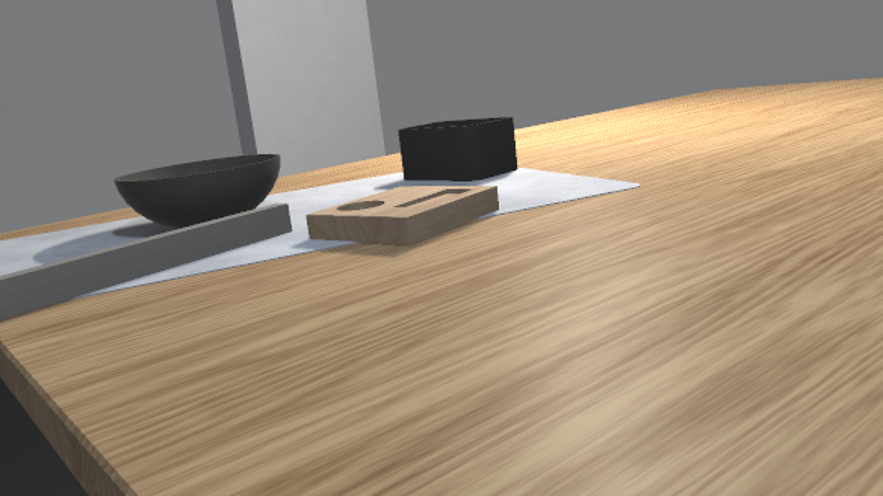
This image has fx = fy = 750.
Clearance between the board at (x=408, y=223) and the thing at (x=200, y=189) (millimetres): 115
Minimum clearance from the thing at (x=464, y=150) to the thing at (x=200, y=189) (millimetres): 146
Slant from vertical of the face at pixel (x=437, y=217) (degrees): 1
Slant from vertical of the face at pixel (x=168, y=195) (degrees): 22
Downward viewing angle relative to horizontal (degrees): 13
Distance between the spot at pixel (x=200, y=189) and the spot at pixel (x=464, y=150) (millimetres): 268
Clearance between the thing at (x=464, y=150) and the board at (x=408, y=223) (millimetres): 131
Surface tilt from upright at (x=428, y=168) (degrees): 0
